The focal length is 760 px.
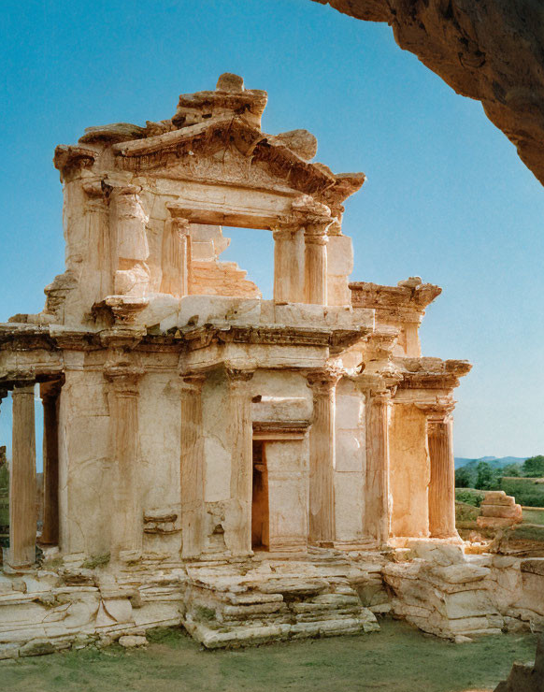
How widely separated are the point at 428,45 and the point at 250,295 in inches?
464

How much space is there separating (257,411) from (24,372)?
3777 millimetres

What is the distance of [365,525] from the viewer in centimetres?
1401

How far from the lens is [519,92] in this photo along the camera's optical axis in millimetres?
4237

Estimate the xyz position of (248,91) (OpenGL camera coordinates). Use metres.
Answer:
(-0.41, 4.44, -13.38)

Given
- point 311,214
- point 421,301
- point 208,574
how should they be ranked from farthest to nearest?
point 421,301, point 311,214, point 208,574

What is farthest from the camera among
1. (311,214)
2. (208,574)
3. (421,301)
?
(421,301)

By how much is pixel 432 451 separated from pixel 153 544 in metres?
8.36

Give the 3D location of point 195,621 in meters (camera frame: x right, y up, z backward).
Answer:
(-1.04, -3.77, -10.25)

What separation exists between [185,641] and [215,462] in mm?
3381

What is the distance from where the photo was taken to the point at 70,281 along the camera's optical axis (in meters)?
12.7

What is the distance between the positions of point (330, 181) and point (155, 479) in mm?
6313

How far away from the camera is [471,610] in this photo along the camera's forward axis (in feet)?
33.0

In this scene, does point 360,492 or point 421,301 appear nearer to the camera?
point 360,492

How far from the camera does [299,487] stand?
12644mm

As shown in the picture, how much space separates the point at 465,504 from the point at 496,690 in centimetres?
1711

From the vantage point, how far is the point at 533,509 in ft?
72.8

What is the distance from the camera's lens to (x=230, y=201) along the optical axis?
1360 centimetres

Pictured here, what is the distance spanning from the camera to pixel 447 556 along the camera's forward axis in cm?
1134

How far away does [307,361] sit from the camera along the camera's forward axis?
12538 mm

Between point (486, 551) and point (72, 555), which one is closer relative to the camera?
point (72, 555)

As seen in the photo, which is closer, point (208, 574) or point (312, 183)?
point (208, 574)

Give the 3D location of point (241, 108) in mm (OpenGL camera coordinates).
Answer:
(-532, 4179, -13473)
